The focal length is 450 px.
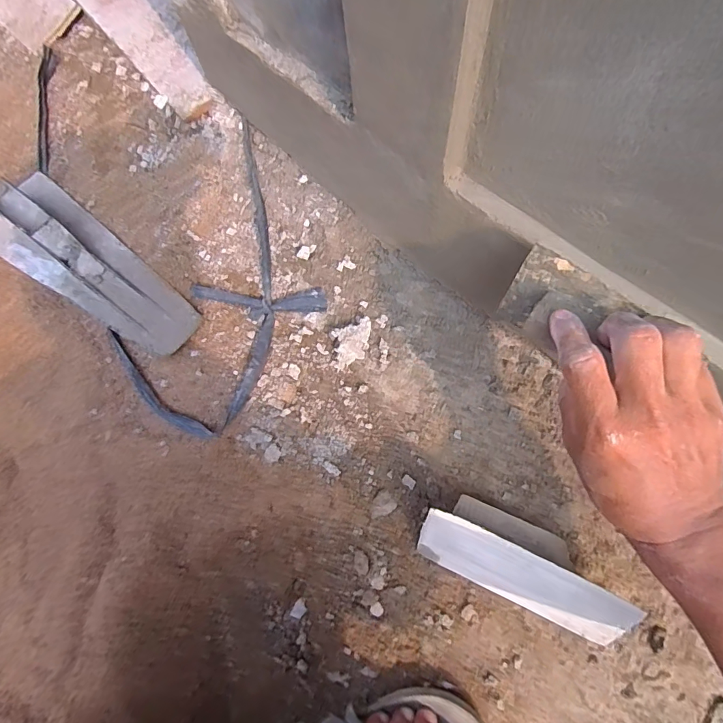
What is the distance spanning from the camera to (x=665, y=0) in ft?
0.545

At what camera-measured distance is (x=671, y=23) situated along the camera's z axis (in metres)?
0.170

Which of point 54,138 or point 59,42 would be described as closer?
point 54,138

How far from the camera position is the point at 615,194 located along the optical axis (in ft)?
0.825

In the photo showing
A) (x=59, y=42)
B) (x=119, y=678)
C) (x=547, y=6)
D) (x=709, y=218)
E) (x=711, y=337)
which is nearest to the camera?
(x=547, y=6)

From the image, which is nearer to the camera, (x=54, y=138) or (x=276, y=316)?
(x=276, y=316)

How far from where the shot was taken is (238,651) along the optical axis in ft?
1.461

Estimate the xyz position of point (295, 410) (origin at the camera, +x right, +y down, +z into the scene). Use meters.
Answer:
(-0.068, 0.049, 0.466)

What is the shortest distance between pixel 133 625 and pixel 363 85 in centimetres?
48.7

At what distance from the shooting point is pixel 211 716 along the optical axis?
0.435m

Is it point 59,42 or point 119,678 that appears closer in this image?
point 119,678

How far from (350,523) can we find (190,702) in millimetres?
211

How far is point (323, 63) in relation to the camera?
351 millimetres

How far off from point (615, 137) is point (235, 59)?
0.374m

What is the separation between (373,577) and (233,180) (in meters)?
0.457

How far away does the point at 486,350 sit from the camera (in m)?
0.447

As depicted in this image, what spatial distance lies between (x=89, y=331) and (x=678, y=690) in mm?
616

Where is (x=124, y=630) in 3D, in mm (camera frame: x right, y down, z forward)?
(-209, 235, 410)

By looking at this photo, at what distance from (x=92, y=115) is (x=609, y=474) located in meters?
0.683

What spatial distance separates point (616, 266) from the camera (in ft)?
0.956

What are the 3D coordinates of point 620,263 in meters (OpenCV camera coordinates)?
(0.168, -0.064, 0.288)

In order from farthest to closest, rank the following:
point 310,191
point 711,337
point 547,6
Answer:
1. point 310,191
2. point 711,337
3. point 547,6

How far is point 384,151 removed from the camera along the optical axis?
0.352 meters
